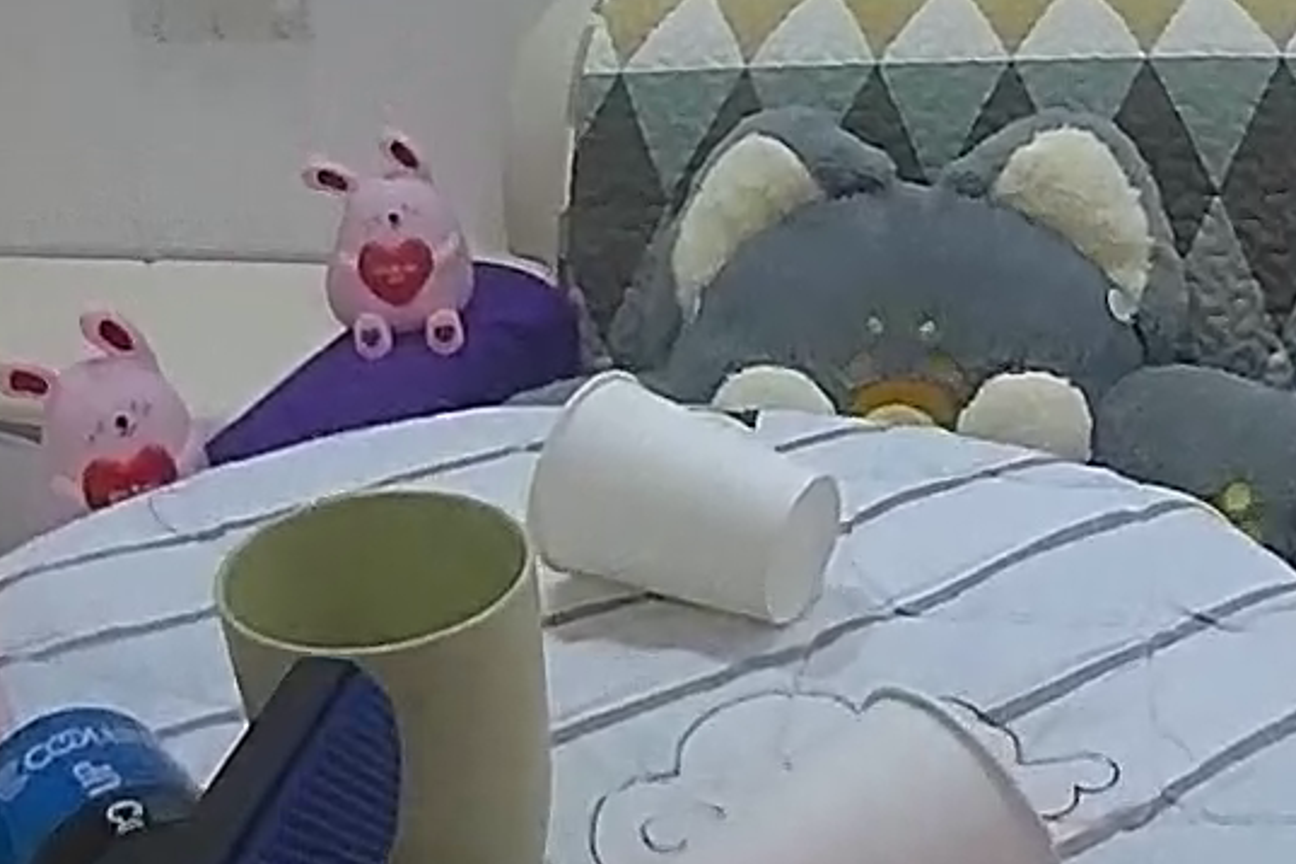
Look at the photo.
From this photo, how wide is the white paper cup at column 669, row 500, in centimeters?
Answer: 6.2 cm
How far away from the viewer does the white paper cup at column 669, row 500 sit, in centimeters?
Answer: 47.2 cm
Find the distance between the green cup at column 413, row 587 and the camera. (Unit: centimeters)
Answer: 36.7 cm
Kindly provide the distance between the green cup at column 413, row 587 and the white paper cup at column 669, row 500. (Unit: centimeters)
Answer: 11.8 cm
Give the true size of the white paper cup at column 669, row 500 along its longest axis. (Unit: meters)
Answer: 0.100 m
